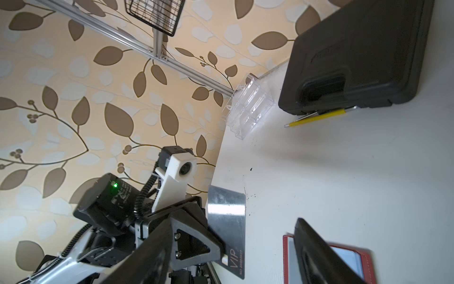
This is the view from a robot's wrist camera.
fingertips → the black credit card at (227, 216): 4.0 in
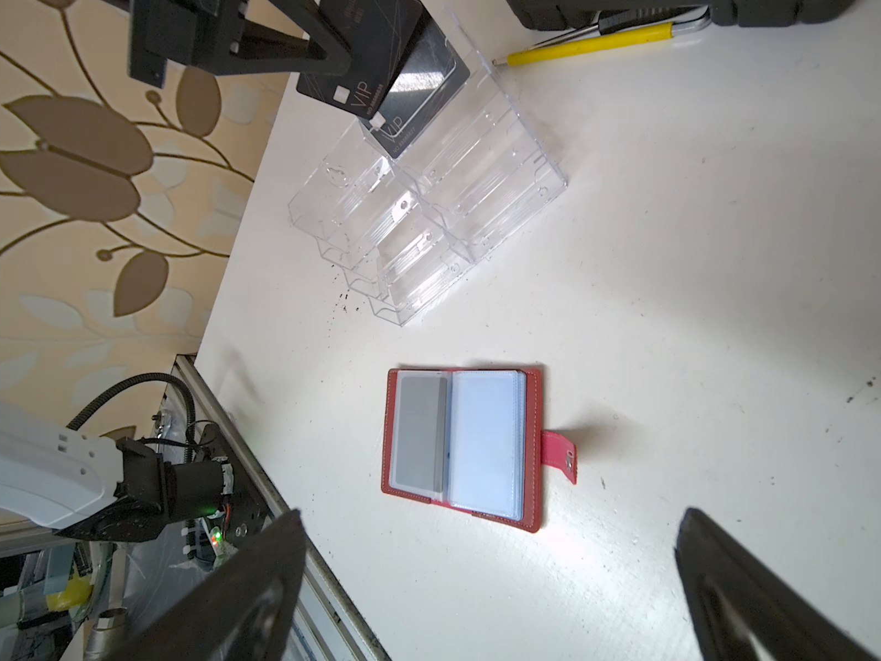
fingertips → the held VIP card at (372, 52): 11.1 in
